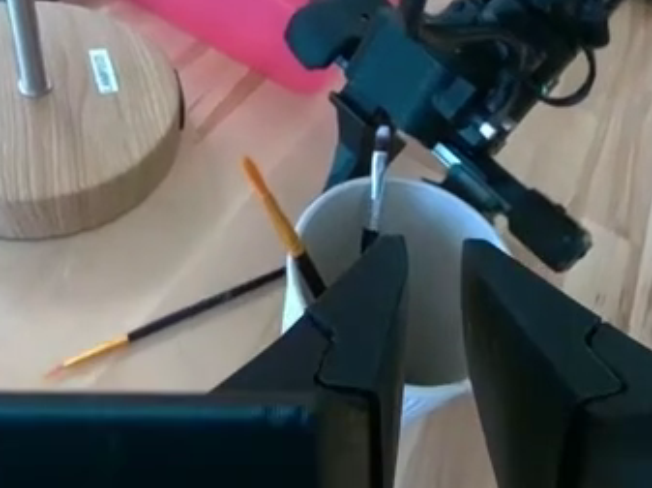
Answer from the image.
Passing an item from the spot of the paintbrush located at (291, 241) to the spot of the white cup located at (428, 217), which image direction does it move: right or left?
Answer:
Right
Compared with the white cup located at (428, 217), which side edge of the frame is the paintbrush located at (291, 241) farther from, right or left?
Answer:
Right
